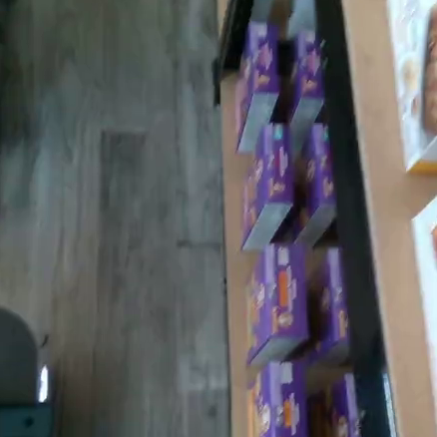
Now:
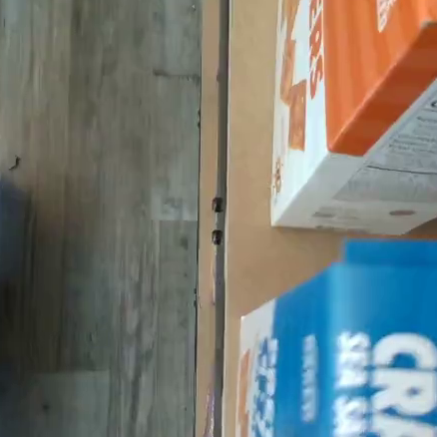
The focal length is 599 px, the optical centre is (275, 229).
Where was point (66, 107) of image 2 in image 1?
[94, 282]
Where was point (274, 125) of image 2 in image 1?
[434, 345]
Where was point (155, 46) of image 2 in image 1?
[178, 220]
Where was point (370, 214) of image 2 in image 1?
out of view
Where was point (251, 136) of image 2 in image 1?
[409, 354]
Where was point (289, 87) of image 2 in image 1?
out of view
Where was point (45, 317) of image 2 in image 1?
out of view
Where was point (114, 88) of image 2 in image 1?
[140, 261]
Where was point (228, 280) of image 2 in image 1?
out of view
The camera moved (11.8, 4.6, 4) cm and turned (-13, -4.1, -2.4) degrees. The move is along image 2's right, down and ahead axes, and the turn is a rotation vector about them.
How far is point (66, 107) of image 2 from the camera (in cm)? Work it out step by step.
In image 1: (94, 282)
Lens distortion: small
Without the rotation = (94, 282) rotated by (13, 4.1, 2.4) degrees = (140, 139)
Disparity in x = 140 - 66 = 74 px
Pixels from centre = 140 - 275 = -135 px
Depth = (focal length × move right - pixels from centre × move ahead) / disparity = (599 × 11.8 - (-135) × 4) / 74 = (7068.2 - (-540)) / 74 = 7608.2 / 74 = 102.8 cm
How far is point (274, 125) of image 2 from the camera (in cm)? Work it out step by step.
In image 1: (434, 345)
Lens distortion: small
Without the rotation = (434, 345) rotated by (13, 4.1, 2.4) degrees = (475, 216)
Disparity in x = 475 - 274 = 201 px
Pixels from centre = 475 - 275 = 200 px
Depth = (focal length × move right - pixels from centre × move ahead) / disparity = (599 × 11.8 - 200 × 4) / 201 = (7068.2 - 800) / 201 = 6268.2 / 201 = 31.2 cm
